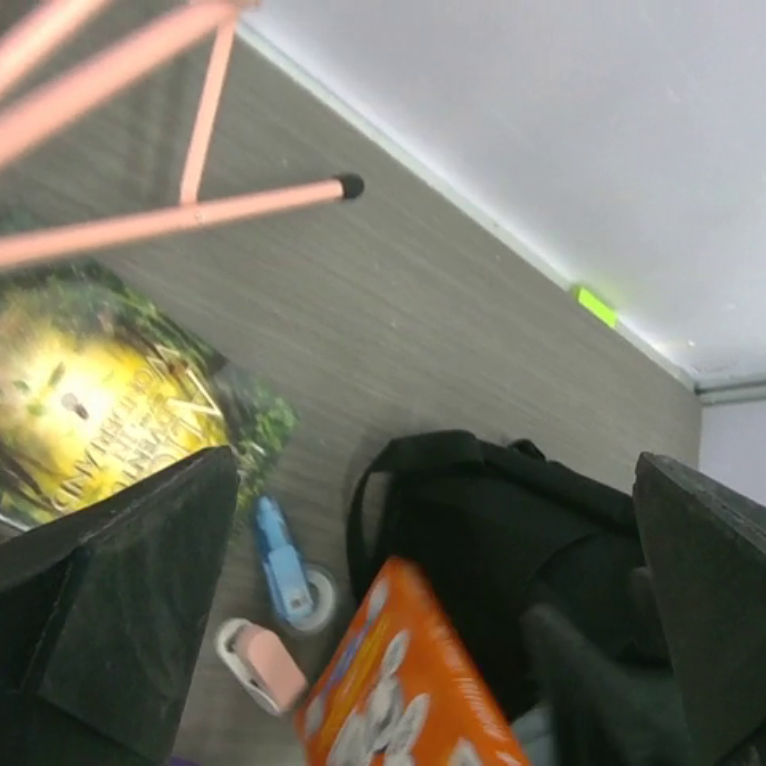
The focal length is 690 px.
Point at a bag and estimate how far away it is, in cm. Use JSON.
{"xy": [517, 533], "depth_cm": 43.1}
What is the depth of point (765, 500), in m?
0.889
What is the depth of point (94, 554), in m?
0.090
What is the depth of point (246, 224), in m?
0.500
